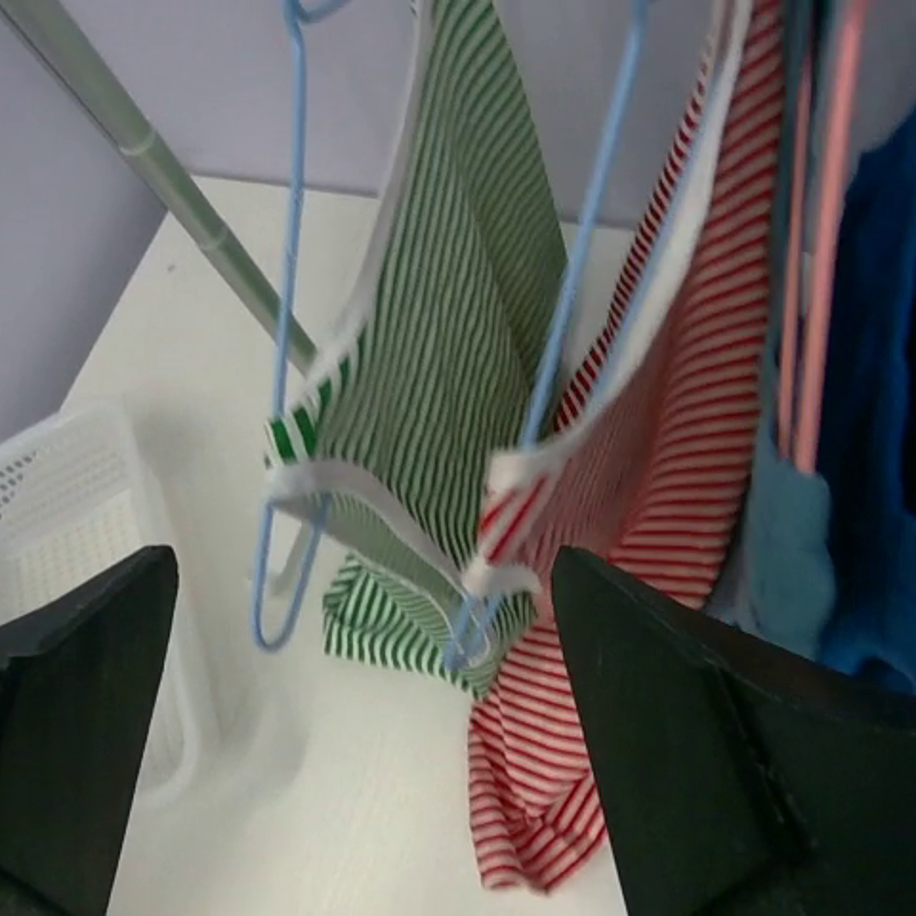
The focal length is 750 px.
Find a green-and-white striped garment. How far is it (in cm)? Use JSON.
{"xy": [420, 390], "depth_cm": 34.9}
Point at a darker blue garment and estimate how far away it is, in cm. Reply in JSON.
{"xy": [878, 304], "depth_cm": 32.4}
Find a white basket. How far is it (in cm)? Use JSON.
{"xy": [63, 500], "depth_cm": 72.7}
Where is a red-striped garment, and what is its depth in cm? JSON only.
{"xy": [649, 495], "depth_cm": 42.4}
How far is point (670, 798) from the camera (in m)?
0.092
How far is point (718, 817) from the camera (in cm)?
7.9
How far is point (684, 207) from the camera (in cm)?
26.8
